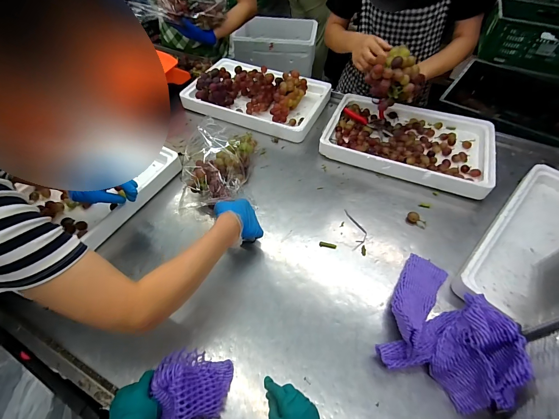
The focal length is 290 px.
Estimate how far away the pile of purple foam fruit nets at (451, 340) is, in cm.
50.9
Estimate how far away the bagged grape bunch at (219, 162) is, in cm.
79.4
